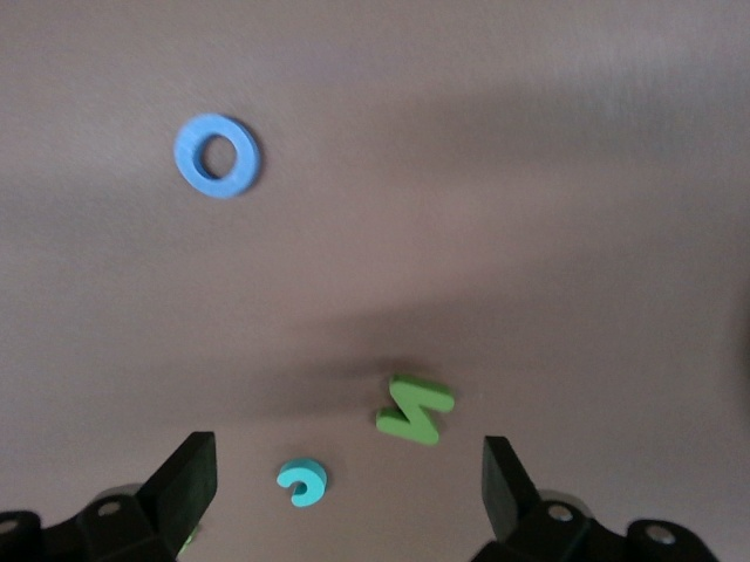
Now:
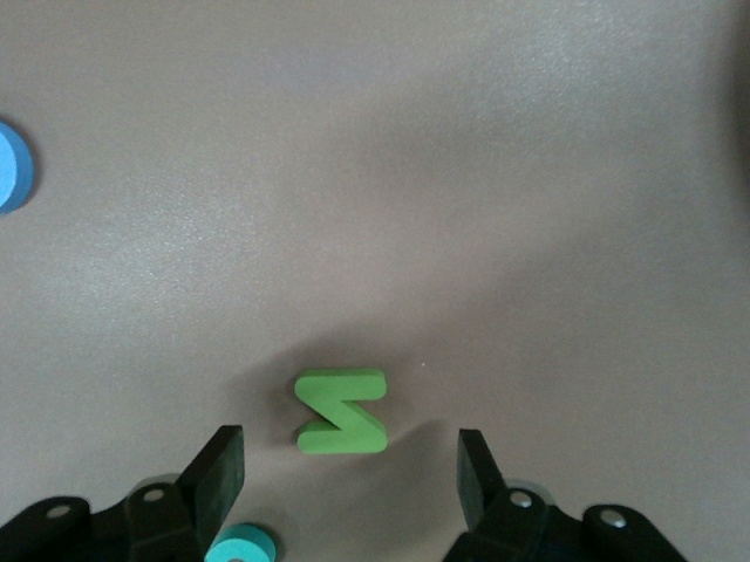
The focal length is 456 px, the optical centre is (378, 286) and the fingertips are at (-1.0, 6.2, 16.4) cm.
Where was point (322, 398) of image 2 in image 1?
[405, 398]
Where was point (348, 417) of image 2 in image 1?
[419, 417]
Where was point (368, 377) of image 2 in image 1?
[442, 395]
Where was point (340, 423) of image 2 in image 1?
[411, 418]
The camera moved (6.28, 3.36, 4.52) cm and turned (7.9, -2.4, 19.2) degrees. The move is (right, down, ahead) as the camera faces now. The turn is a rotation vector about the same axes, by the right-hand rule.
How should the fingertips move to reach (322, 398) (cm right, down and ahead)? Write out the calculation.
Same point in image 1: (405, 398)
Lens distortion: small
Corrected for the turn = (405, 398) rotated by (-7.9, 2.4, -19.2) degrees = (473, 448)
Shift in x = 473 - 322 = 151 px
Pixels from centre = 473 - 378 = 95 px
Depth = (focal length * move right - pixels from centre * move ahead) / shift = (456 * 6.28 - 95 * 4.52) / 151 = (2863.68 - 429.4) / 151 = 2434.28 / 151 = 16.1 cm
Right of the camera = (x - centre x) * depth / focal length = (322 - 378) * 16.1 / 456 = -2.0 cm
Down from the camera = (y - centre y) * depth / focal length = (398 - 286) * 16.1 / 456 = 4.0 cm
Offset = (right, down, depth) - fingertips = (-2.0, 4.0, 16.1) - (-1.0, 6.2, 16.4) = (-1.0, -2.2, -0.3) cm
Between the fingers? no
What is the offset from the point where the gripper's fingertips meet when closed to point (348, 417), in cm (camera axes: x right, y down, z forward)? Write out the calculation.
Same point in image 1: (419, 417)
Lens distortion: small
Corrected for the turn = (419, 417) rotated by (-7.9, 2.4, -19.2) degrees = (494, 463)
Shift in x = 494 - 348 = 146 px
Pixels from centre = 494 - 378 = 116 px
Depth = (focal length * move right - pixels from centre * move ahead) / shift = (456 * 6.28 - 116 * 4.52) / 146 = (2863.68 - 524.32) / 146 = 2339.36 / 146 = 16.0 cm
Right of the camera = (x - centre x) * depth / focal length = (348 - 378) * 16.0 / 456 = -1.1 cm
Down from the camera = (y - centre y) * depth / focal length = (417 - 286) * 16.0 / 456 = 4.6 cm
Offset = (right, down, depth) - fingertips = (-1.1, 4.6, 16.0) - (-1.0, 6.2, 16.4) = (-0.1, -1.6, -0.4) cm
Between the fingers? maybe
